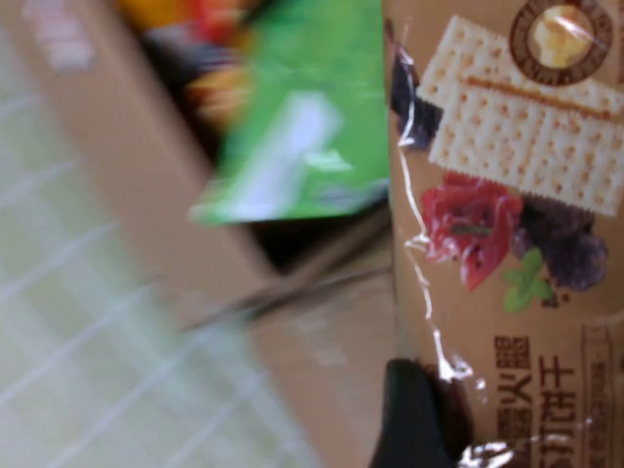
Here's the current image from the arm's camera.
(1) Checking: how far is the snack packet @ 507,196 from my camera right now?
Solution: 9.4 centimeters
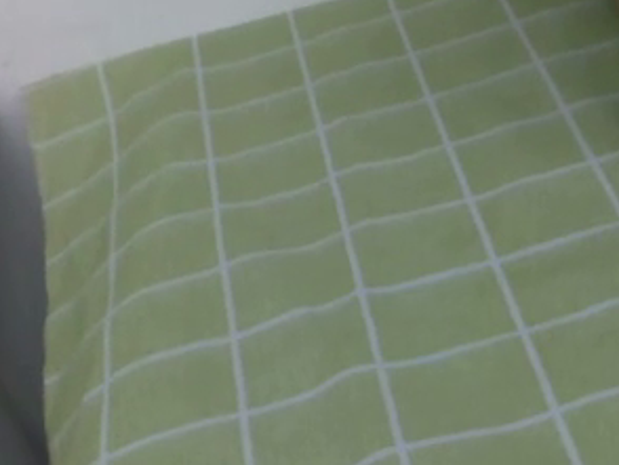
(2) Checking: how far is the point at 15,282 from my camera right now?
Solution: 69.5 centimeters
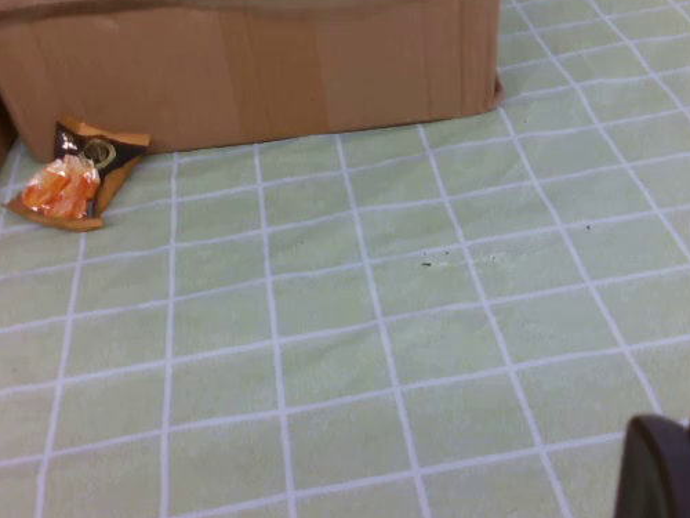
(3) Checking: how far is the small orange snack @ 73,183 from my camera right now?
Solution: 45.2 centimeters
